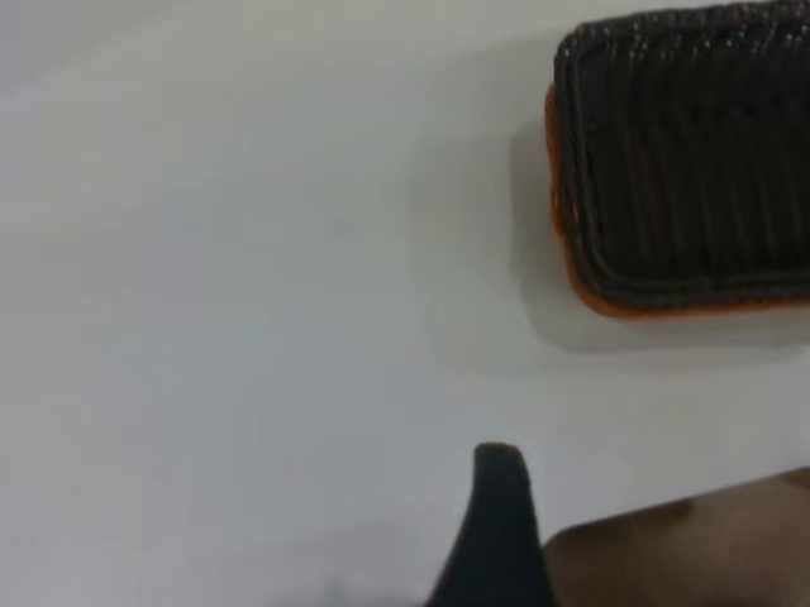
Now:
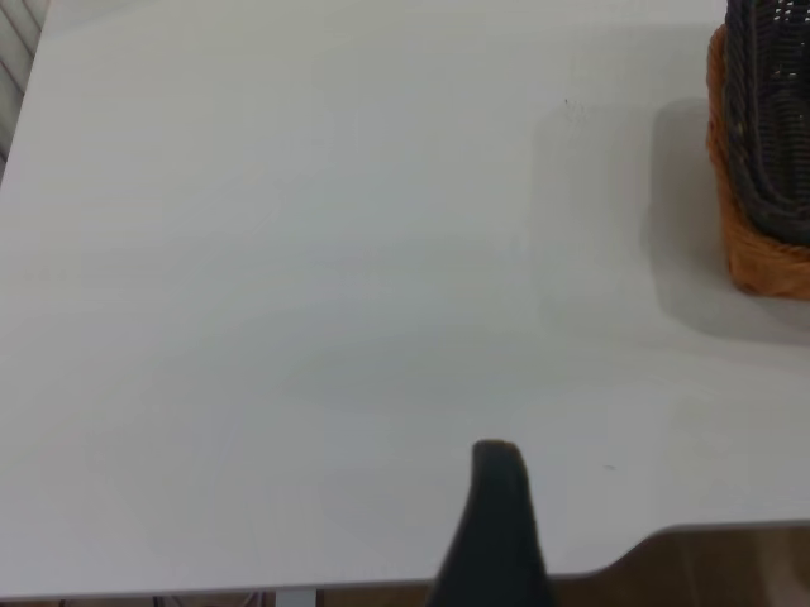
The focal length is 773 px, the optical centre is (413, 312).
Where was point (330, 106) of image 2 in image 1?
[206, 180]
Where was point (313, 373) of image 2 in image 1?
[244, 455]
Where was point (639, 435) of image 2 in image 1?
[529, 456]
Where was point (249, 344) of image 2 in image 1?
[181, 439]
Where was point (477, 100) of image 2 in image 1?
[345, 151]
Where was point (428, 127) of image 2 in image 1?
[303, 187]
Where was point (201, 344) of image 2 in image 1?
[137, 447]
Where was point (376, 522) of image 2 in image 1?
[324, 578]
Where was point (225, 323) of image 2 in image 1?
[155, 422]
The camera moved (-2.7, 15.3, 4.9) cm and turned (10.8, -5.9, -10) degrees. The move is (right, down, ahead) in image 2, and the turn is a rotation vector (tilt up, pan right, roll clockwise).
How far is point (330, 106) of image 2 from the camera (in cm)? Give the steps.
Same point in image 1: (206, 180)
Lens distortion: small
With the camera's turn undone = (206, 180) rotated by (-10.8, 5.9, 10) degrees = (304, 302)
Parallax in y = 302 - 106 = 196 px
Pixels from centre = 302 - 312 = -10 px
Depth = (focal length * move down - pixels from centre * move ahead) / parallax = (773 * 15.3 - (-10) * 4.9) / 196 = (11826.9 - (-49)) / 196 = 11875.9 / 196 = 60.6 cm
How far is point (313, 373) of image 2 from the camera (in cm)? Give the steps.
Same point in image 1: (244, 455)
Lens distortion: small
With the camera's turn undone = (244, 455) rotated by (-10.8, 5.9, 10) degrees = (284, 582)
Parallax in y = 582 - 373 = 209 px
Pixels from centre = 582 - 312 = 270 px
Depth = (focal length * move down - pixels from centre * move ahead) / parallax = (773 * 15.3 - 270 * 4.9) / 209 = (11826.9 - 1323) / 209 = 10503.9 / 209 = 50.3 cm
